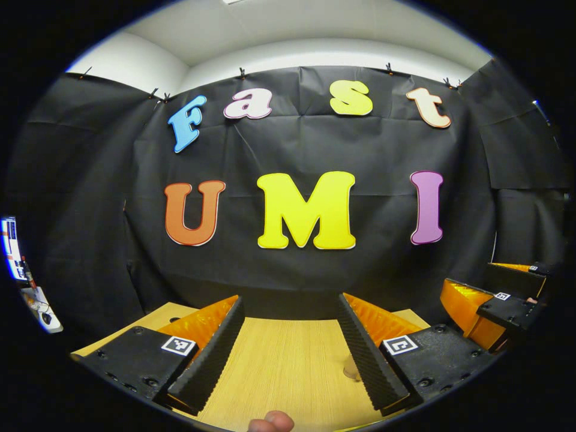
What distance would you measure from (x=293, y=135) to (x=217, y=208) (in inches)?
11.08

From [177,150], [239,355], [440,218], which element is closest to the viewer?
[239,355]

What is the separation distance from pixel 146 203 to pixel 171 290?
302mm

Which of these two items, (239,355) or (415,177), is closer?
(239,355)

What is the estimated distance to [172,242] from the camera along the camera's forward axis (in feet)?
1.476

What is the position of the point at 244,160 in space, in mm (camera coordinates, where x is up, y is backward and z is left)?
(159, -456, 110)

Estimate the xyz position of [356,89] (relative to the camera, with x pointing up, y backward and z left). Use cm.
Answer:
(44.1, -43.7, -20.5)

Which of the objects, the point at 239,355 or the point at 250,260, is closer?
the point at 239,355

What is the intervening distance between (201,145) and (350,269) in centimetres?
54.4

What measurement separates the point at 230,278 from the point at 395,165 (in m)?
0.514

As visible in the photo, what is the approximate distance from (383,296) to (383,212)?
24.3cm

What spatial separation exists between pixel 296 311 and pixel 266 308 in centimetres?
7.5

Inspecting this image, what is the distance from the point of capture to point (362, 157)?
0.424 metres

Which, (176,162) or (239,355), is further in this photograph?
(176,162)

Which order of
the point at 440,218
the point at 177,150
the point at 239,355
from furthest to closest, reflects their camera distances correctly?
the point at 177,150, the point at 440,218, the point at 239,355

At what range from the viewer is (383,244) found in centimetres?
41.3

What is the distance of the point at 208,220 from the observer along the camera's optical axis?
44.9 cm

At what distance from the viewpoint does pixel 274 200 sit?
43.9 cm

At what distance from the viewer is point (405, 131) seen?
400 mm

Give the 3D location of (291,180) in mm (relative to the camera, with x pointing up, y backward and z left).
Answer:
(95, -441, -7)

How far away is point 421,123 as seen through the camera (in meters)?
0.397

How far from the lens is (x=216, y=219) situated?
447 mm

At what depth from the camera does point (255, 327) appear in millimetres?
390
